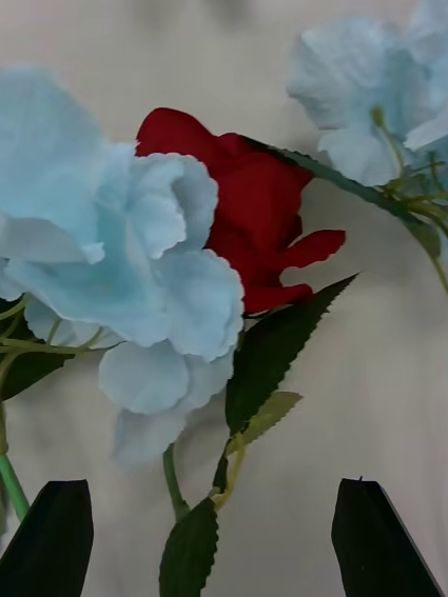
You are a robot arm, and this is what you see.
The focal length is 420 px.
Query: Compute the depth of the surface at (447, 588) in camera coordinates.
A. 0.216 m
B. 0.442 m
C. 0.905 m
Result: A
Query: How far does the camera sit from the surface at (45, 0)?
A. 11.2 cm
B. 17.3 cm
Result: B
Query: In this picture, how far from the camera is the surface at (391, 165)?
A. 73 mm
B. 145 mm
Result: B
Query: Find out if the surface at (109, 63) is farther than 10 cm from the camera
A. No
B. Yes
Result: B
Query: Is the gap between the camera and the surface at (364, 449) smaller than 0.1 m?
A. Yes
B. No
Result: B
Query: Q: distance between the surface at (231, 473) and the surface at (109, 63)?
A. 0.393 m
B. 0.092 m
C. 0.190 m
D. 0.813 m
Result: C
